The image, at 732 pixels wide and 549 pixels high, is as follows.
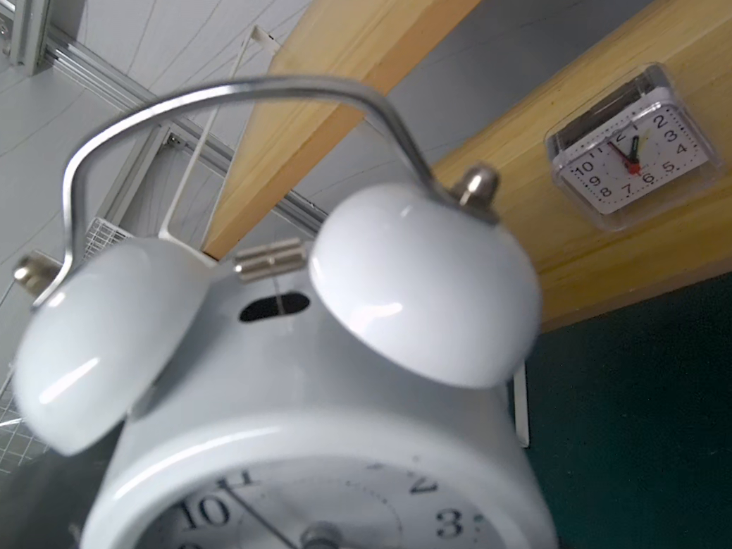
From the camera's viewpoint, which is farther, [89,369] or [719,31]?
[719,31]

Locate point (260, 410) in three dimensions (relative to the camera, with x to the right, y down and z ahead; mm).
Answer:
(-15, 18, 65)

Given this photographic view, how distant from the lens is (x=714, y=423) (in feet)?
1.177

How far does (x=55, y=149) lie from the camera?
0.587 meters

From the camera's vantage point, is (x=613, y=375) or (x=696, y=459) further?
(x=613, y=375)

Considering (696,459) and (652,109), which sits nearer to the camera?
(652,109)

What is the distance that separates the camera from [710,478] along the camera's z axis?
343 mm

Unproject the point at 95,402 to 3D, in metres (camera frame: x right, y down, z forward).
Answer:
(-0.043, 0.019, 0.071)

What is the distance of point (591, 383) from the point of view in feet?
1.439

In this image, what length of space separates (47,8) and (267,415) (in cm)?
68.1

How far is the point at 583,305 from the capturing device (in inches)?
10.73

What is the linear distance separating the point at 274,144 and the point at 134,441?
0.193 m

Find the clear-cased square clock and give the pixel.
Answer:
[634,164]

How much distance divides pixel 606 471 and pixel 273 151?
0.346 metres

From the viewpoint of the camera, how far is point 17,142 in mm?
562

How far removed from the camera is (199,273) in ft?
0.281

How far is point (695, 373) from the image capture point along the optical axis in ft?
1.258

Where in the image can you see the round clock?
[313,543]

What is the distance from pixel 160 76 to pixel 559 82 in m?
0.521
